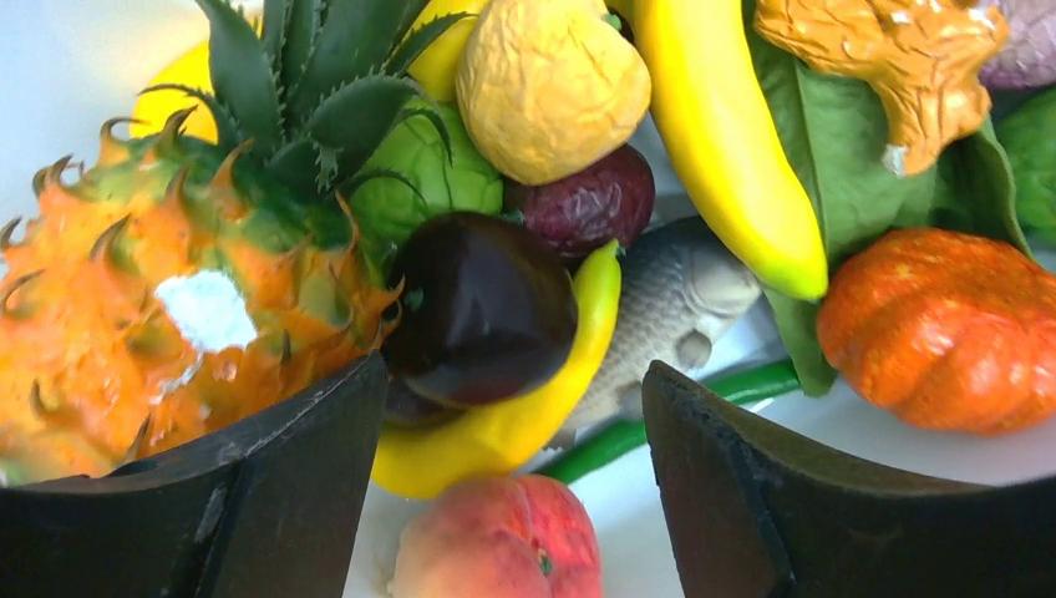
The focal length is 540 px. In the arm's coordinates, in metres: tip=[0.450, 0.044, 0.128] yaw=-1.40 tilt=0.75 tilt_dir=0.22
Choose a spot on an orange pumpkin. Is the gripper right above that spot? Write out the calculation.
Orange pumpkin: at (937, 317)
Spot straight below the gripper: (514, 361)
Error right in the image ≈ 0.130 m
Error up in the image ≈ 0.012 m
Image right, in the arm's axes = (cos(yaw), sin(yaw)) = (cos(-1.40), sin(-1.40)) = (0.170, -0.985)
Image up, in the arm's axes = (-sin(yaw), cos(yaw)) = (0.985, 0.170)
Move = error right · image right + error up · image up = 0.130 · (0.170, -0.985) + 0.012 · (0.985, 0.170) = (0.034, -0.126) m
Goal = tip + move = (0.450, 0.044) + (0.034, -0.126) = (0.484, -0.082) m
Length of the move = √(0.034² + (-0.126)²) = 0.131 m
Lined up (within 0.02 m)? 0.131 ≥ 0.02, so no
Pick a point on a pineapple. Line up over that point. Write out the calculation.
Pineapple: at (196, 293)
Spot straight below the gripper: (514, 361)
Error right in the image ≈ -0.067 m
Error up in the image ≈ 0.026 m
Image right, in the arm's axes = (cos(yaw), sin(yaw)) = (cos(-1.40), sin(-1.40)) = (0.170, -0.985)
Image up, in the arm's axes = (-sin(yaw), cos(yaw)) = (0.985, 0.170)
Move = error right · image right + error up · image up = -0.067 · (0.170, -0.985) + 0.026 · (0.985, 0.170) = (0.014, 0.070) m
Goal = tip + move = (0.450, 0.044) + (0.014, 0.070) = (0.464, 0.114) m
Length of the move = √(0.014² + 0.070²) = 0.071 m
Lined up already (within 0.02 m)? 0.071 ≥ 0.02, so no
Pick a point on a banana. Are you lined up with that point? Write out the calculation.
Banana: at (709, 106)
Spot straight below the gripper: (514, 361)
Error right in the image ≈ 0.060 m
Error up in the image ≈ 0.078 m
Image right, in the arm's axes = (cos(yaw), sin(yaw)) = (cos(-1.40), sin(-1.40)) = (0.170, -0.985)
Image up, in the arm's axes = (-sin(yaw), cos(yaw)) = (0.985, 0.170)
Move = error right · image right + error up · image up = 0.060 · (0.170, -0.985) + 0.078 · (0.985, 0.170) = (0.087, -0.046) m
Goal = tip + move = (0.450, 0.044) + (0.087, -0.046) = (0.537, -0.002) m
Length of the move = √(0.087² + (-0.046)²) = 0.098 m
Lined up (within 0.02 m)? 0.098 ≥ 0.02, so no
